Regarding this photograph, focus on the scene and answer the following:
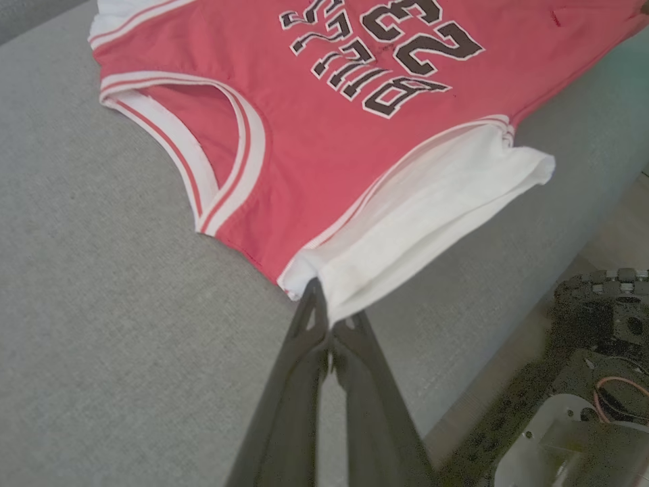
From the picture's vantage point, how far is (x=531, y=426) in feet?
1.24

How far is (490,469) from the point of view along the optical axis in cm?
36.9

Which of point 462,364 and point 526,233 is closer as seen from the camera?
point 462,364

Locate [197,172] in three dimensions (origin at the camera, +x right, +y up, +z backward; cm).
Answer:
(-8.8, 4.9, -23.3)

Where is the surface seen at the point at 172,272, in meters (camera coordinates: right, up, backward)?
(-0.097, -0.019, -0.211)

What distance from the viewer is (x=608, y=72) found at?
31.8cm

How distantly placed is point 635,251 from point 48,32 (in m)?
0.96

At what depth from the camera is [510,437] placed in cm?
38.4

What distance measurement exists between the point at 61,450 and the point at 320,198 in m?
0.21

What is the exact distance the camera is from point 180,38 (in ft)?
0.91

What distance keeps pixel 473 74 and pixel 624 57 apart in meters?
0.20

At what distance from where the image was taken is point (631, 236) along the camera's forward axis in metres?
0.64

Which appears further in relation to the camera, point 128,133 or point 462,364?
point 128,133

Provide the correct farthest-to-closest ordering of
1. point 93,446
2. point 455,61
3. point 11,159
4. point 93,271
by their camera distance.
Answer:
point 455,61, point 11,159, point 93,271, point 93,446

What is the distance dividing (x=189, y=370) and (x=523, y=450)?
0.40 metres

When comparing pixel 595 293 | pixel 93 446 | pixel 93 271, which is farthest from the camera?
pixel 595 293

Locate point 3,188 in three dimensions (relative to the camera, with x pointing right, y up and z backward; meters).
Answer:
(-0.227, 0.039, -0.228)

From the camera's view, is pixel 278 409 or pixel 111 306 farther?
pixel 111 306

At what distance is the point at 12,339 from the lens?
0.19 m

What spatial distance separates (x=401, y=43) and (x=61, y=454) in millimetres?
376

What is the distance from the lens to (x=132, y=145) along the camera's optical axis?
0.797ft

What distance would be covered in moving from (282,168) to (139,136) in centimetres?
11.2

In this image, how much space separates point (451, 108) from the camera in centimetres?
24.5
